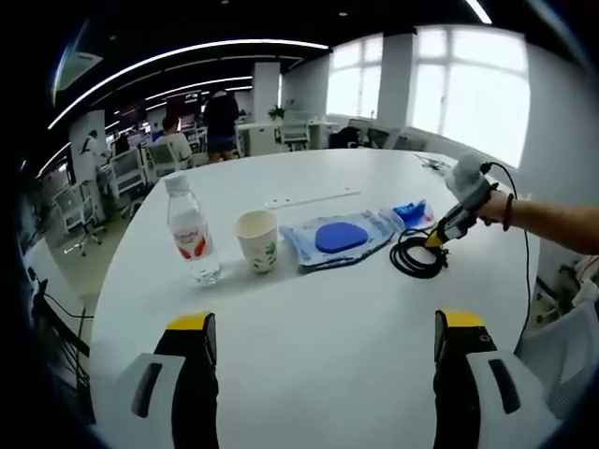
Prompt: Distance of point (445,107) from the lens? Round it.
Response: It's roughly 181 centimeters from the lens.

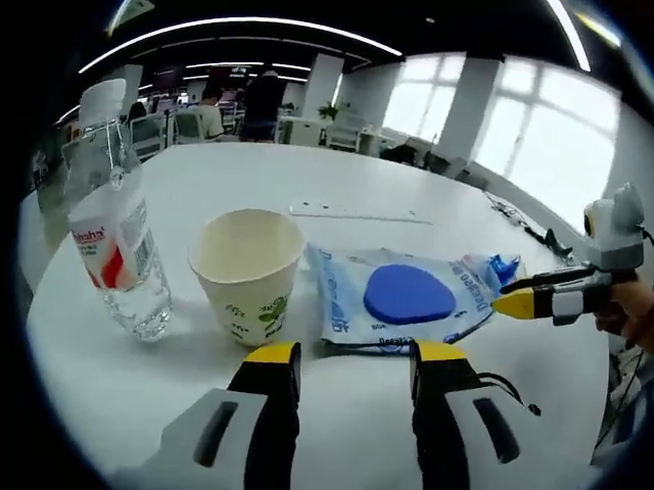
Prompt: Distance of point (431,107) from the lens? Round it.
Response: It's roughly 278 centimeters from the lens.

